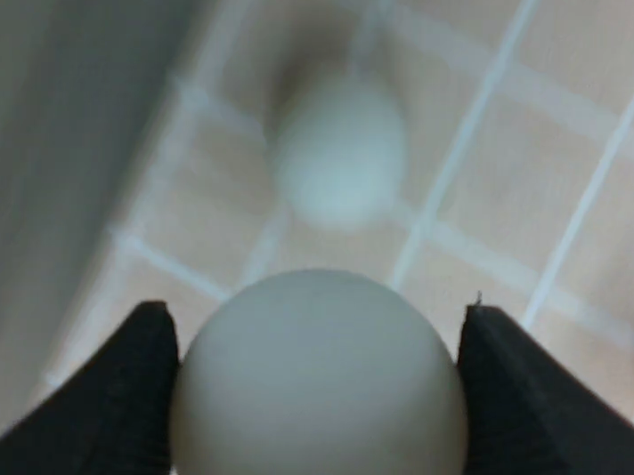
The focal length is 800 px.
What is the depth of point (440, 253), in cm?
23.2
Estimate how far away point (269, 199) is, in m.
0.235
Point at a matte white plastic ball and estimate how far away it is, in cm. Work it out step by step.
Position in the image: (319, 389)
Opposite edges: (180, 372), (457, 372)
Apparent span = 457 - 180 = 277 px
True span ≈ 3.6 cm
Distance from the camera = focal length × true span / apparent span = 800 × 3.6 / 277 = 10.4 cm
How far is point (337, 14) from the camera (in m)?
0.231
